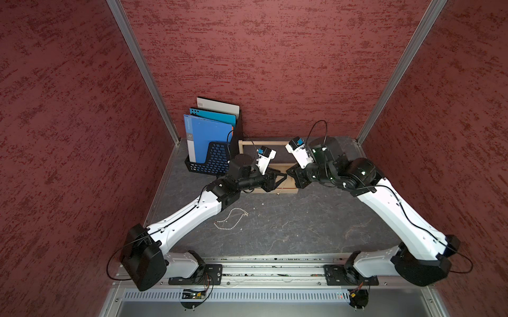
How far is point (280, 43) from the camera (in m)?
0.821
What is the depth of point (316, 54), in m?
0.853
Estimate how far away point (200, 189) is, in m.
1.006
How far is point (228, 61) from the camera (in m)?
0.878
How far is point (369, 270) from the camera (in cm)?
59.7
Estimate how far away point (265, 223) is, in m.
0.891
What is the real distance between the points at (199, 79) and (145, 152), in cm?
44.8
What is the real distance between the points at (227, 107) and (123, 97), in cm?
43.8
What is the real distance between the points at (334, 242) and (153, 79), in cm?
114.9
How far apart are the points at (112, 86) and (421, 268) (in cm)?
108.3
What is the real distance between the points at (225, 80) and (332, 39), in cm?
51.6
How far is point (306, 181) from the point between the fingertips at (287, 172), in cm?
10.3
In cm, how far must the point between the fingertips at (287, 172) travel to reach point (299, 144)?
14.1
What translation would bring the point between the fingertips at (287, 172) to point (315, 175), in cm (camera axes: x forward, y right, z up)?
-13.5, 5.6, 0.0
